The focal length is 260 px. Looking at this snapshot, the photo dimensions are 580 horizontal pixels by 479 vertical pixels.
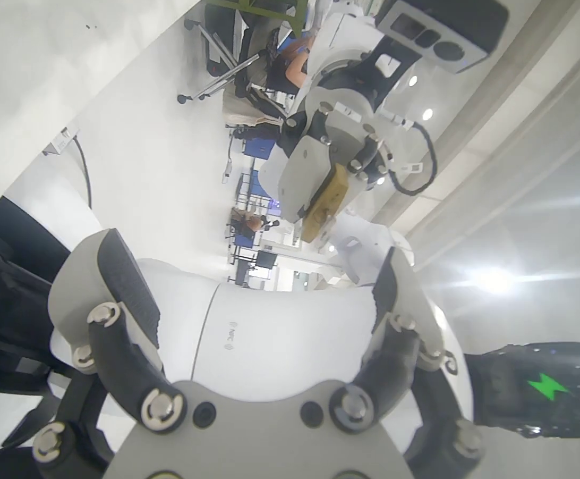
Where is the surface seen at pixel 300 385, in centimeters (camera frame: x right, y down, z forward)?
(1.4, 19.1, 33.4)

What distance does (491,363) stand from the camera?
468 mm

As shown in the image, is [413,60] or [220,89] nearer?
[413,60]

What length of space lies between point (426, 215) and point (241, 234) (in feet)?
13.07

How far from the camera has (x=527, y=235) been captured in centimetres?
368.3

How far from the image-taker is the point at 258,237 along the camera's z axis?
19.782 ft

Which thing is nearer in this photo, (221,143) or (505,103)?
(221,143)

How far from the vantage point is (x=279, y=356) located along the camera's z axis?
350mm

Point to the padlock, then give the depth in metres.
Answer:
(325, 203), 0.154 metres

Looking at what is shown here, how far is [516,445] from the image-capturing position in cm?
297.7

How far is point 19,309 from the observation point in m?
0.49

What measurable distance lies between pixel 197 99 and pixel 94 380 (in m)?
2.52

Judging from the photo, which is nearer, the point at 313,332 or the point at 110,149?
the point at 313,332

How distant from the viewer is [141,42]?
270 mm

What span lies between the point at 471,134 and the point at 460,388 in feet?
17.30

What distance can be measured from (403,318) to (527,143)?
5522 mm

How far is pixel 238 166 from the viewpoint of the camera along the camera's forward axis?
4769mm

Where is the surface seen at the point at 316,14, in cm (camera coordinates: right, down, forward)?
(19.7, -161.5, 175.3)
